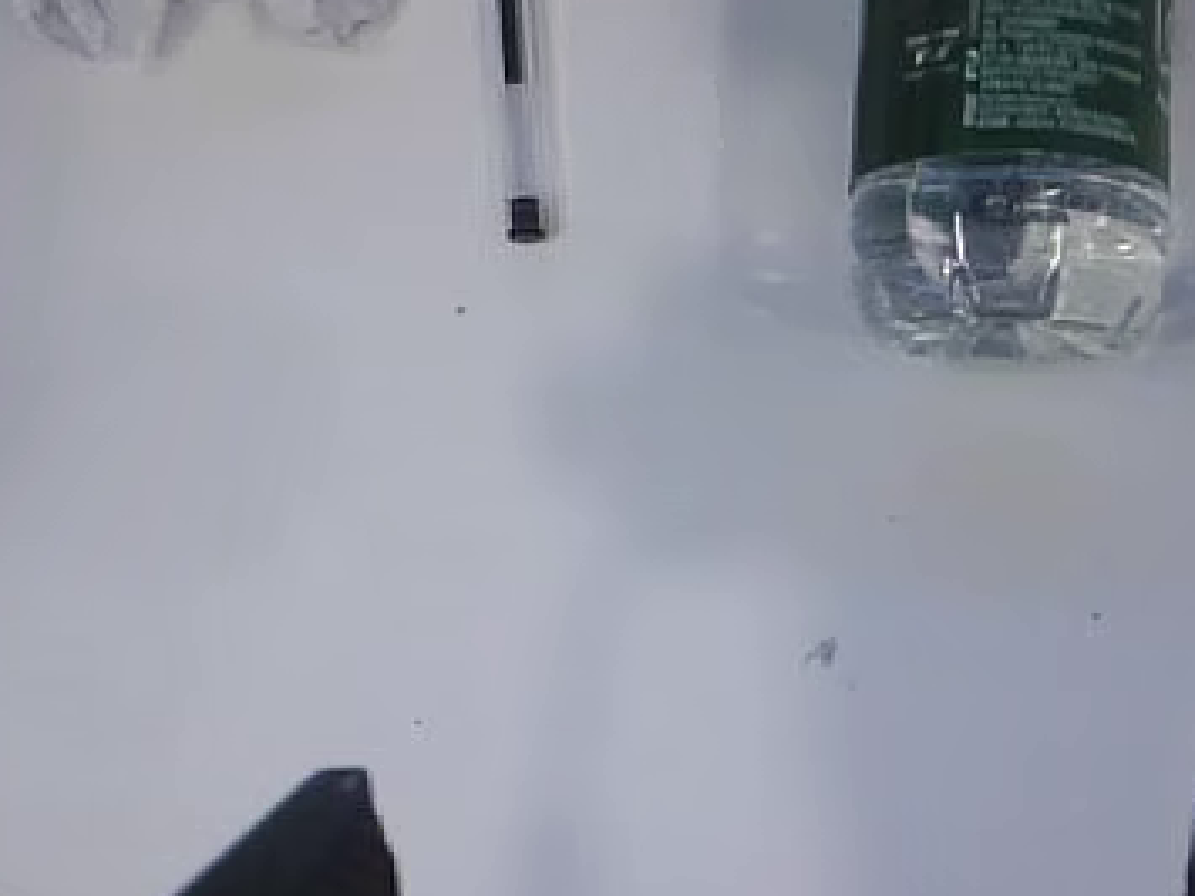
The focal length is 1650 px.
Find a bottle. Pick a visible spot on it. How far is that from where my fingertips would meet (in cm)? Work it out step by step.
Where the fingertips would meet: pixel (777, 812), depth ≈ 12.1 cm
Bottle: pixel (1021, 38), depth ≈ 29.0 cm
Forward = object depth - fingertip depth = 29.0 - 12.1 = 16.9 cm
Right of the fingertips ≈ 4.1 cm
Down from the fingertips ≈ -10.0 cm
Distance = √(forward² + right² + down²) = √(16.9² + 4.1² + (-10.0)²) = 20.1 cm
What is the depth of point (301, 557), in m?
0.379
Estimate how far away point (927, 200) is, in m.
0.294
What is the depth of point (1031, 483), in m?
0.339
